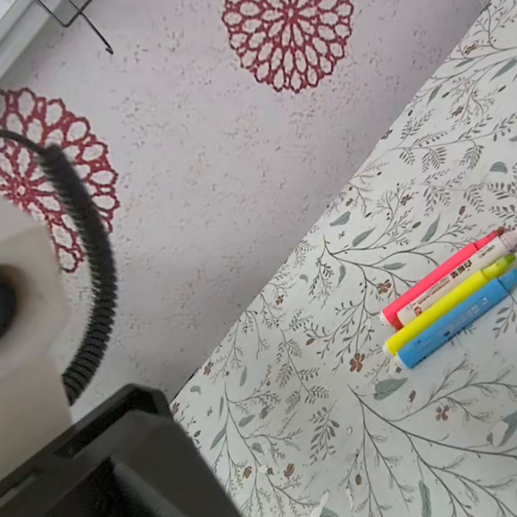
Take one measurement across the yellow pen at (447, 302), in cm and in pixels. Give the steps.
Real size: about 11.8 cm
Endpoints: (387, 347), (512, 255)
Size in the image = sqrt((512 - 387)^2 + (347 - 255)^2) = 155 px
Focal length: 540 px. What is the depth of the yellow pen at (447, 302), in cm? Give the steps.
Depth = focal length * real size / size in the image = 540 * 11.8 / 155 = 41.1 cm
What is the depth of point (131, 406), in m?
0.173
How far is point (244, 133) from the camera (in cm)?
68.7
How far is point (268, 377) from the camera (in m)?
0.561
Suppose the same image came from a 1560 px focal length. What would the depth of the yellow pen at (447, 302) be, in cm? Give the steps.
Depth = focal length * real size / size in the image = 1560 * 11.8 / 155 = 118.8 cm
